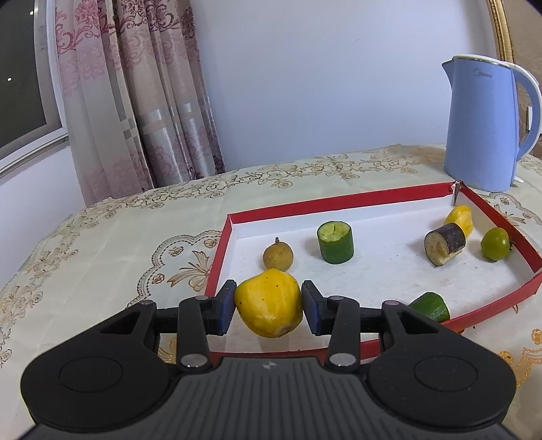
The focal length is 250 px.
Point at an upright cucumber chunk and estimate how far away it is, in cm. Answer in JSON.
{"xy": [335, 242], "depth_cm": 22.8}
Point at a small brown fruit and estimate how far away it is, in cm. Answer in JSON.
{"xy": [278, 256], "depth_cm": 23.8}
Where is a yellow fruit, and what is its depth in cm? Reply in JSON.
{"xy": [268, 302], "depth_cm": 13.2}
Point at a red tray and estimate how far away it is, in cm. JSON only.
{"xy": [373, 195], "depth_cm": 29.5}
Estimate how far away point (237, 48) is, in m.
0.954
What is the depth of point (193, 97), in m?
0.930
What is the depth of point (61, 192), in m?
0.675
